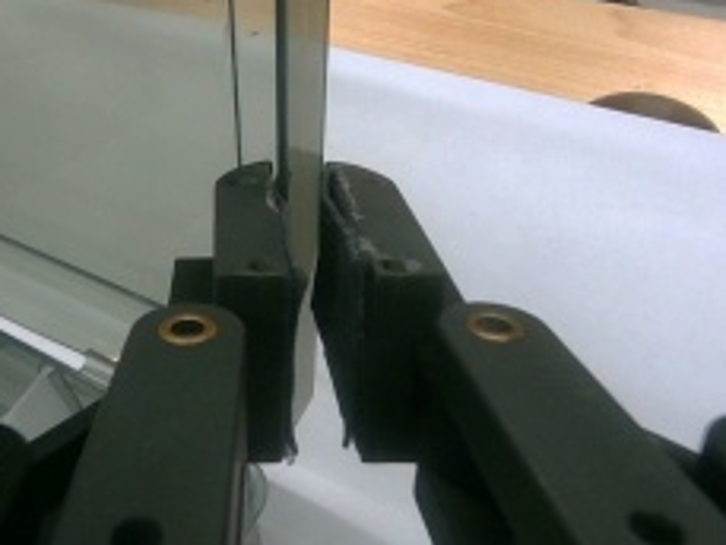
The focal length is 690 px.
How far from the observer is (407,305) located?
0.080 meters

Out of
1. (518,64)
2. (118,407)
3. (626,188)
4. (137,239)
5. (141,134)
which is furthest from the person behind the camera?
(518,64)

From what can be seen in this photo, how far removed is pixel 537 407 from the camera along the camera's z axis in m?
0.065

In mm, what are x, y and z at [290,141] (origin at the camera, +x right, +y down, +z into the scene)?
(-10, -18, 95)

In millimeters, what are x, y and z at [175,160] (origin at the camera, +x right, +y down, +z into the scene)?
(-32, -20, 116)

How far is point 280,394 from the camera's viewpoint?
0.265ft

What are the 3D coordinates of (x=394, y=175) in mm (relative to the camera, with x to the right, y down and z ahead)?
(9, -32, 229)

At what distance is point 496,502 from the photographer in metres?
0.069

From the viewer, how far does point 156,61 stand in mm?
103

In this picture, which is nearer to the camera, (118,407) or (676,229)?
(118,407)

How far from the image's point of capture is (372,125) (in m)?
0.244

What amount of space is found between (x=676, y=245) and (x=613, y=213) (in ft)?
0.062

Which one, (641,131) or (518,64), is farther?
(518,64)

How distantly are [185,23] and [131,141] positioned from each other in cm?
3.0

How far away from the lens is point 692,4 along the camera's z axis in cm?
149.6

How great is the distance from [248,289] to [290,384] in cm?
1.3

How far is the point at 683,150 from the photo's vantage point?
0.777 feet

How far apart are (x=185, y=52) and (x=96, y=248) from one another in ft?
0.217

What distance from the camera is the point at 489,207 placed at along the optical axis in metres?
0.221

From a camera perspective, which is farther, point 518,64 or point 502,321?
point 518,64

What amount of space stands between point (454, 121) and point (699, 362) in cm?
10.7

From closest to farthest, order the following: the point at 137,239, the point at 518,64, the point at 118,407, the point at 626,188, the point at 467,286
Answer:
the point at 118,407 < the point at 137,239 < the point at 467,286 < the point at 626,188 < the point at 518,64

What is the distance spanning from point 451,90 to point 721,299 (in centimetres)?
11.1
